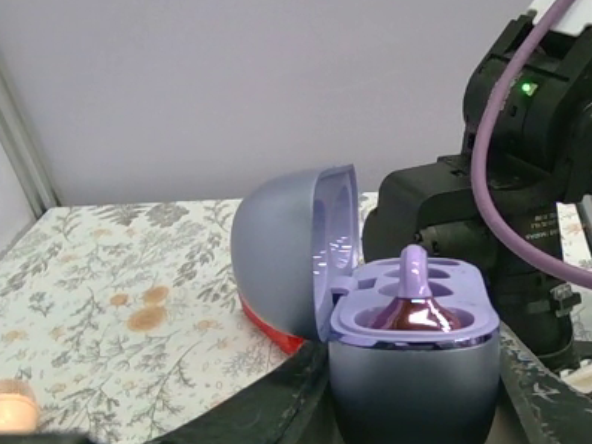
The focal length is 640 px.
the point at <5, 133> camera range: 36.3 in
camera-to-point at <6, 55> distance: 34.9 in
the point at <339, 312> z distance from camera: 4.6 in
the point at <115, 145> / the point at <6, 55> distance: 6.3 in
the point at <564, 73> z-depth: 12.2 in
